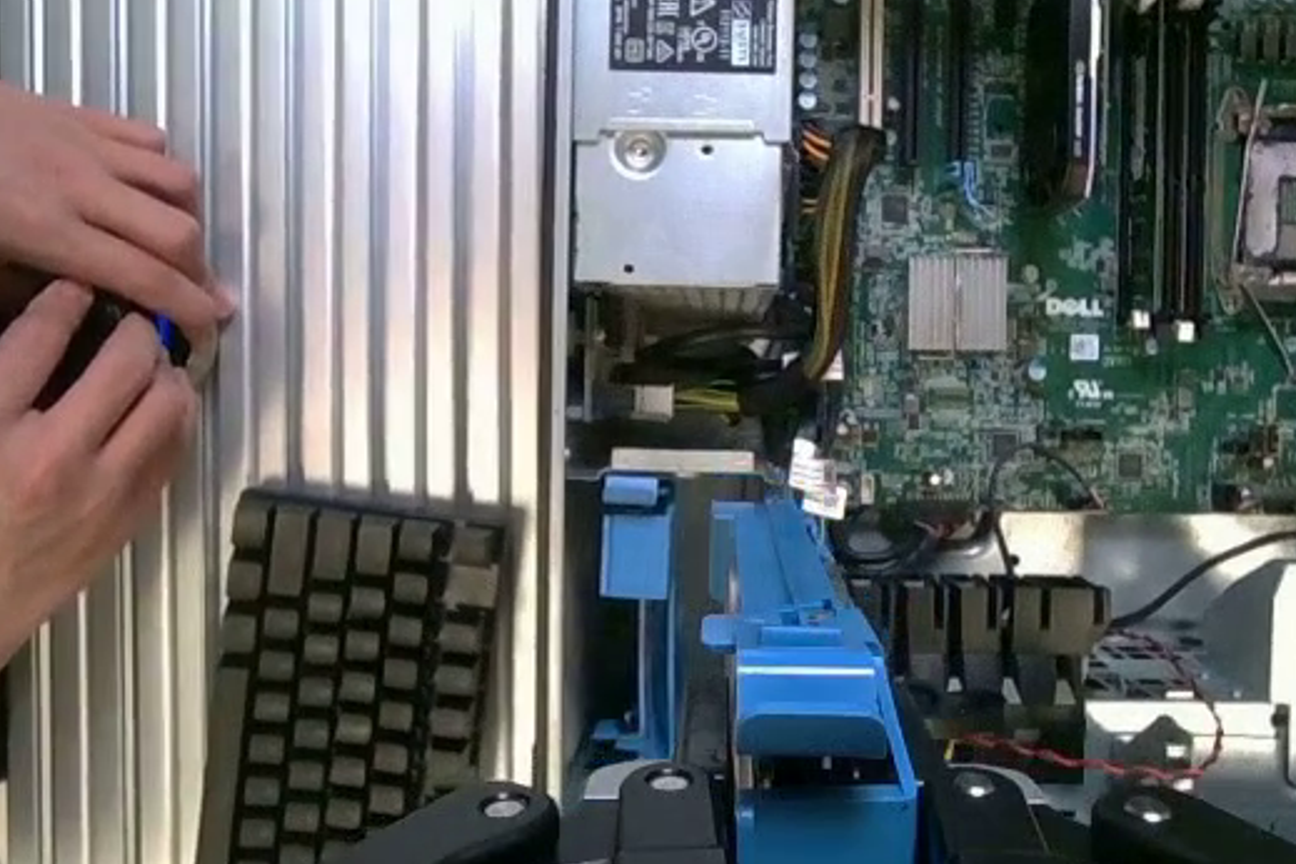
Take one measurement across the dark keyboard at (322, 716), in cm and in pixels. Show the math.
Actual size ≈ 12.1 cm
Edges: (214, 703), (481, 736)
Size in the image = √((481 − 214)² + (736 − 703)²) = 269 px
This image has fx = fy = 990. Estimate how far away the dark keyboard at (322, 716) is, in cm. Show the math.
Depth = focal length × actual size ÷ size in the image = 990 × 12.1 ÷ 269 = 44.5 cm
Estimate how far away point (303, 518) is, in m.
0.44
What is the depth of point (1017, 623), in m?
0.37
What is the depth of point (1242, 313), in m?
0.45
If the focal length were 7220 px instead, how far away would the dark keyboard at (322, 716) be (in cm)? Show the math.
Depth = focal length × actual size ÷ size in the image = 7220 × 12.1 ÷ 269 = 324.8 cm
